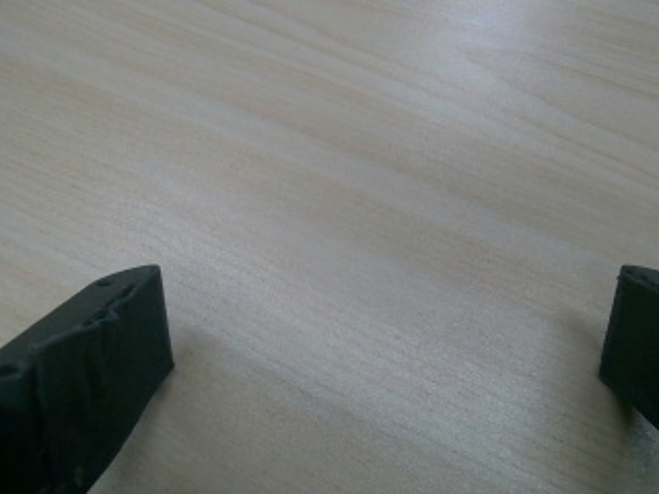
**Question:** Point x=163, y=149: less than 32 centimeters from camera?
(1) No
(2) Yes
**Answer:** (2)

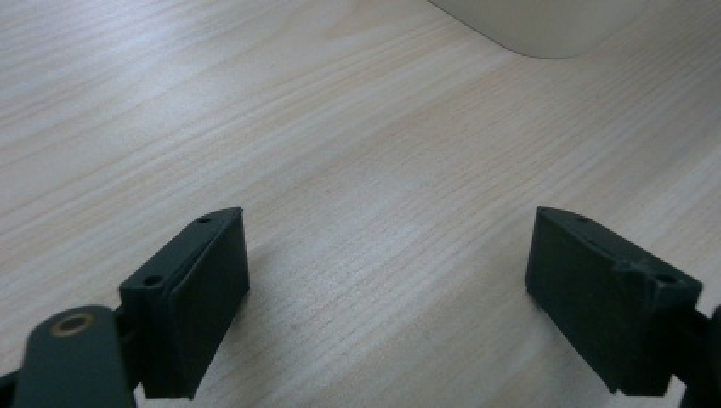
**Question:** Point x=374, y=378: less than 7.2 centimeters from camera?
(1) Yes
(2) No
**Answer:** (2)

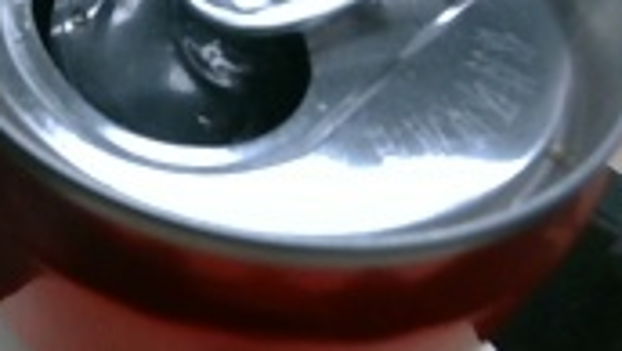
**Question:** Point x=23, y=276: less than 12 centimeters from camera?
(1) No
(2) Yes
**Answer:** (2)

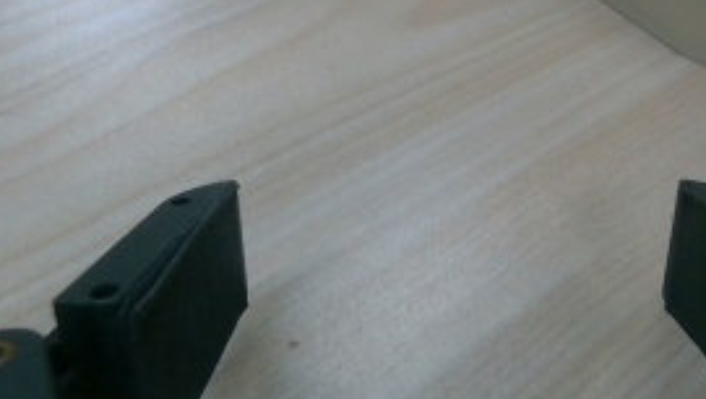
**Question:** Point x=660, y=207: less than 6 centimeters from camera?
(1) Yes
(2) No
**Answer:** (2)

